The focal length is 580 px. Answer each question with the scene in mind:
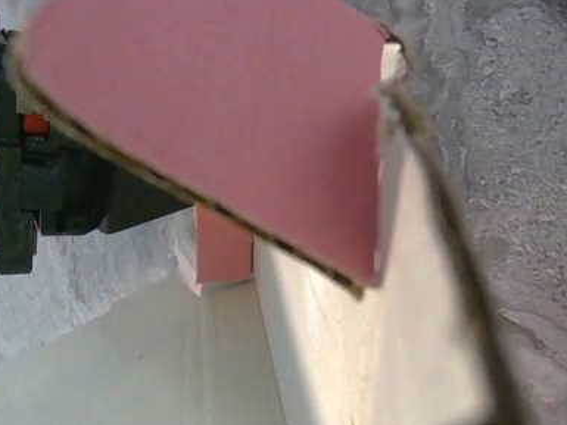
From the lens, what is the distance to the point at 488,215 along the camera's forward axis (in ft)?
0.728

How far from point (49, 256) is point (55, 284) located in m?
0.021

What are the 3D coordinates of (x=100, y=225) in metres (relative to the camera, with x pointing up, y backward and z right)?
(-0.005, -0.221, -0.066)

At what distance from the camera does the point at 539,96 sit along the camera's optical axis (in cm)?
21.9

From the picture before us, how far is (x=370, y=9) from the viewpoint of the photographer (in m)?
0.277

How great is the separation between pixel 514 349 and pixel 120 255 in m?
0.234

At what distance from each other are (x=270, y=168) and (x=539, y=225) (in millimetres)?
155

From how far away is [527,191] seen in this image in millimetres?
214

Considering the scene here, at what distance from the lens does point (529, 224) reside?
0.211 metres

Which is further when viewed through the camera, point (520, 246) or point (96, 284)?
point (96, 284)

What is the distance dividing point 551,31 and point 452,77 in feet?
0.140

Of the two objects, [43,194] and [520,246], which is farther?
[520,246]

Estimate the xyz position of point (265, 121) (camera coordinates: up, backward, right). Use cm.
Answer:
(1.4, -9.2, -0.2)

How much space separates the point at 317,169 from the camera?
0.301 feet

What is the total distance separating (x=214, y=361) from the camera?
27.5 cm

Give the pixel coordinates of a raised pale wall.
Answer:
[423,388]

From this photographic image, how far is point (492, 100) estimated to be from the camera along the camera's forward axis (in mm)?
231

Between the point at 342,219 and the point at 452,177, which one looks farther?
the point at 452,177
